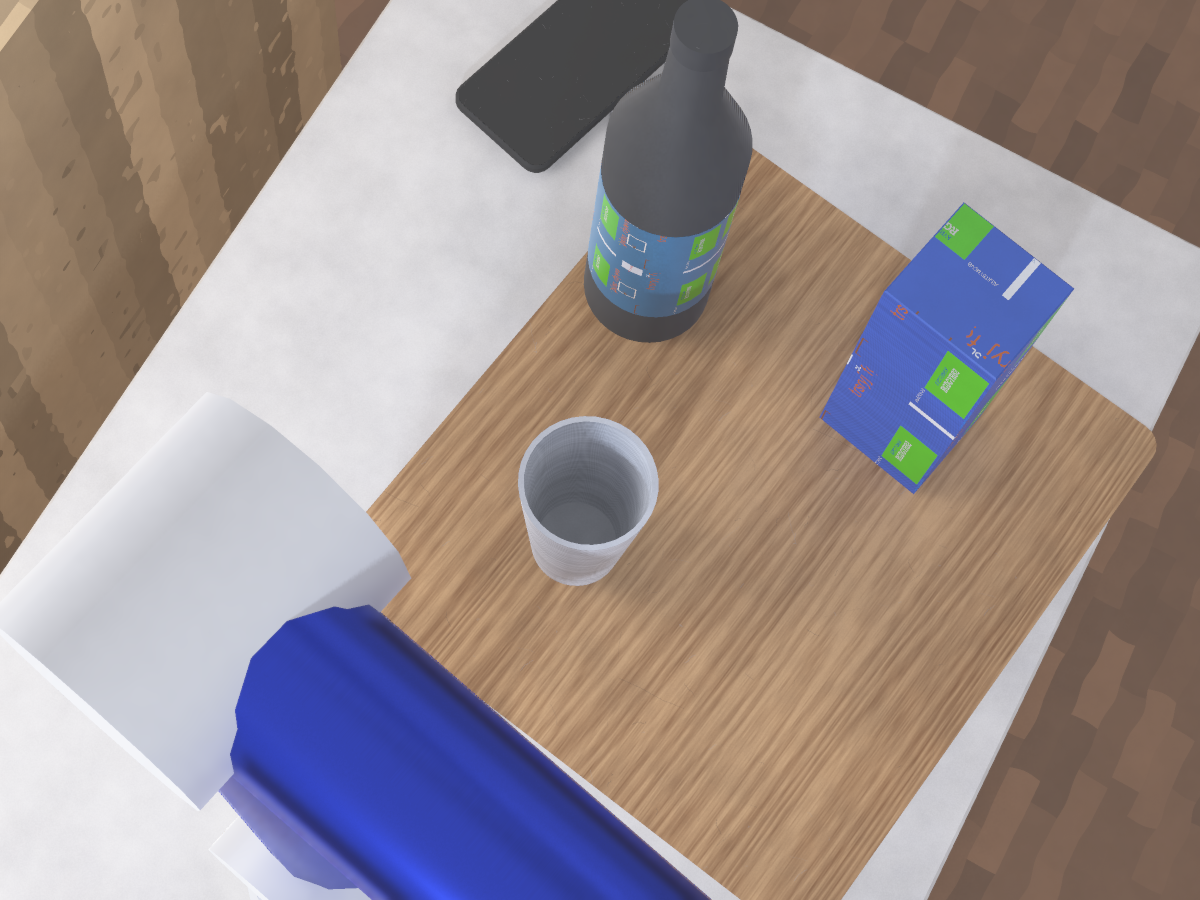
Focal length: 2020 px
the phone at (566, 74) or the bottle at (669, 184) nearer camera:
The bottle
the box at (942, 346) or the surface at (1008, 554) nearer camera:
The box at (942, 346)
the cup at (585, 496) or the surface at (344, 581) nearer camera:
The surface at (344, 581)
